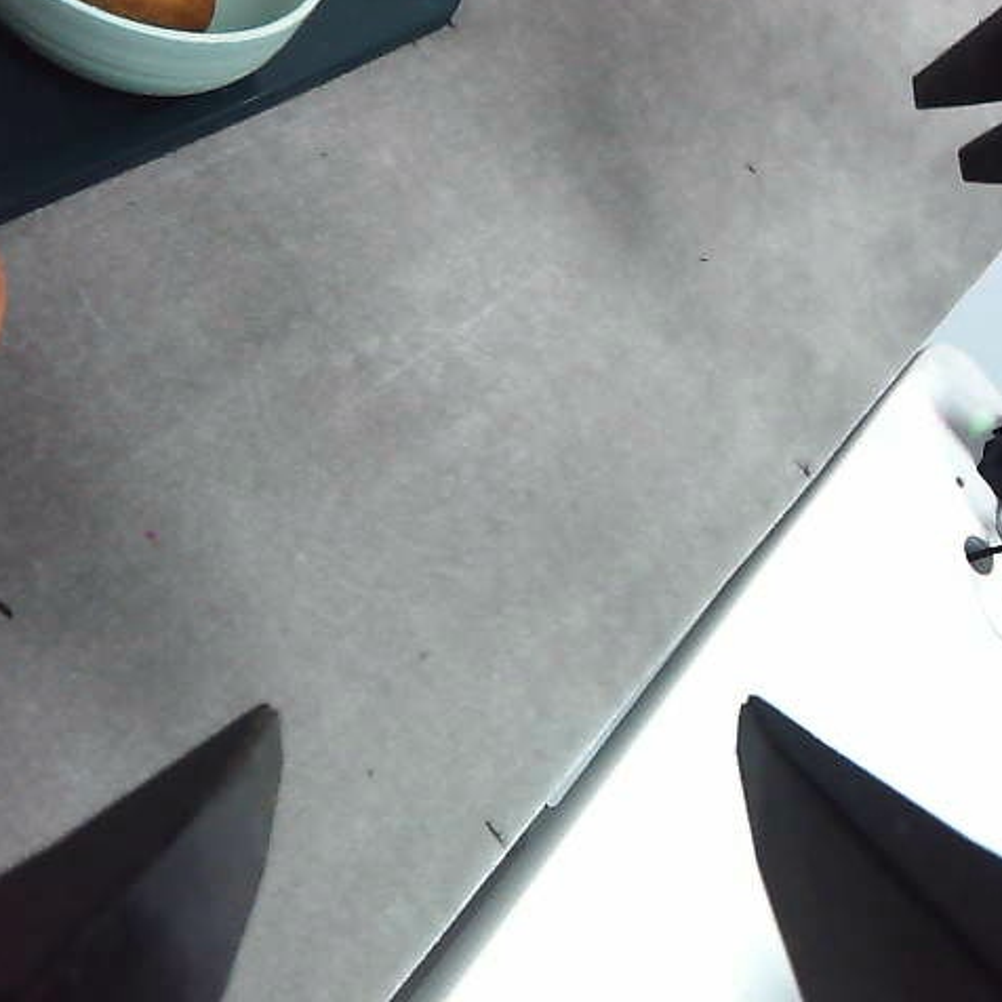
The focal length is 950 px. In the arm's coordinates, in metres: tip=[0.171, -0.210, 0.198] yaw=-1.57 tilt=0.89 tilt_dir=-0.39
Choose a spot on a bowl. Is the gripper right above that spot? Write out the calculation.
Bowl: pixel (121, 53)
Going straight down, the gripper lands at: (247, 854)
Offset right in the picture ≈ -0.073 m
Offset up in the picture ≈ 0.216 m
Picture right, in the arm's axes = (cos(yaw), sin(yaw)) = (cos(-1.57), sin(-1.57)) = (0.001, -1.000)
Picture up, in the arm's axes = (-sin(yaw), cos(yaw)) = (1.000, 0.001)
Move = offset right × picture right + offset up × picture up = -0.073 × (0.001, -1.000) + 0.216 × (1.000, 0.001) = (0.216, 0.073) m
Target = tip + move = (0.171, -0.210) + (0.216, 0.073) = (0.387, -0.137) m
Distance to move = √(0.216² + 0.073²) = 0.228 m
Lined up (within 0.02 m)? 0.228 ≥ 0.02, so no
